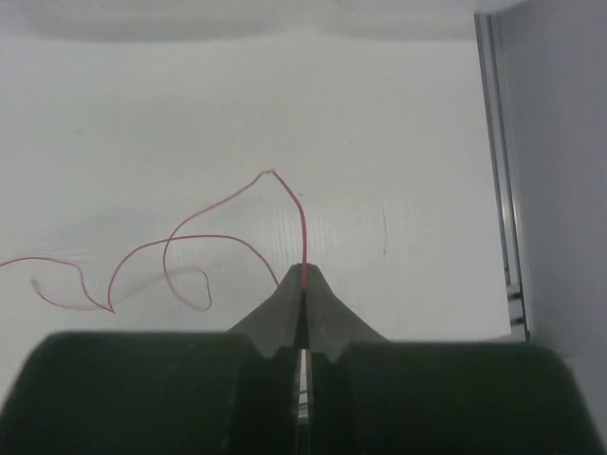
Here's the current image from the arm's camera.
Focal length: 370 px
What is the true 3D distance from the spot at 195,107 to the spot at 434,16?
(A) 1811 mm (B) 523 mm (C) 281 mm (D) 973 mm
(C) 281 mm
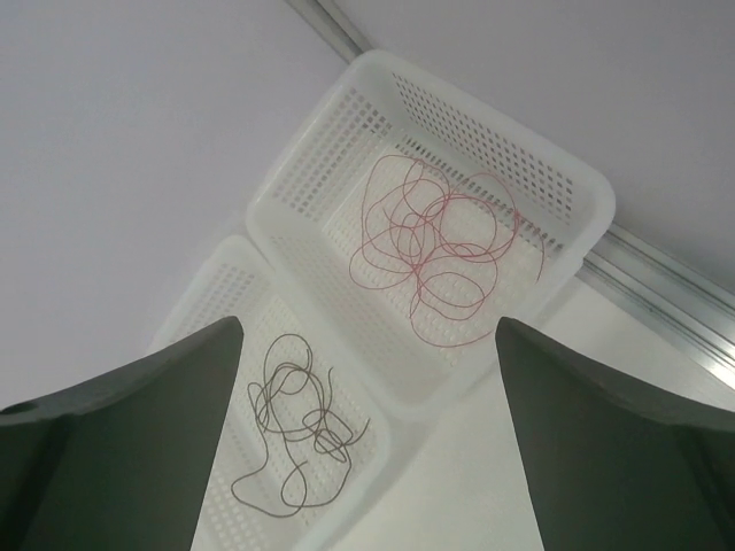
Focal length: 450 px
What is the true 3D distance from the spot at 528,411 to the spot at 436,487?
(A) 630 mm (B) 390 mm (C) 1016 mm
(B) 390 mm
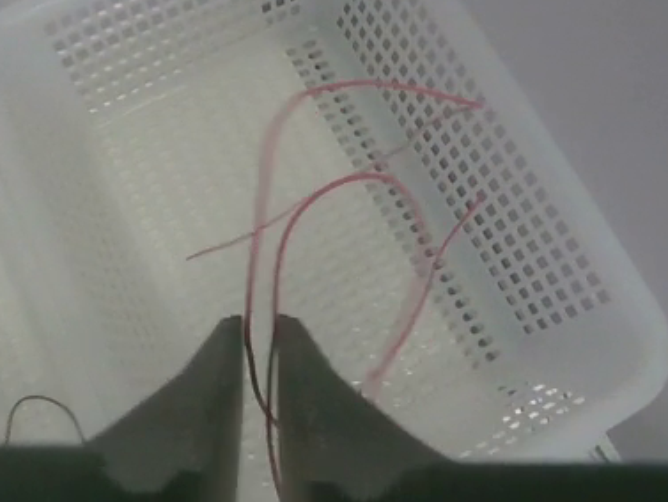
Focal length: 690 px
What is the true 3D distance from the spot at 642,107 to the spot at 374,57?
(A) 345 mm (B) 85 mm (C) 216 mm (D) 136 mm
(C) 216 mm
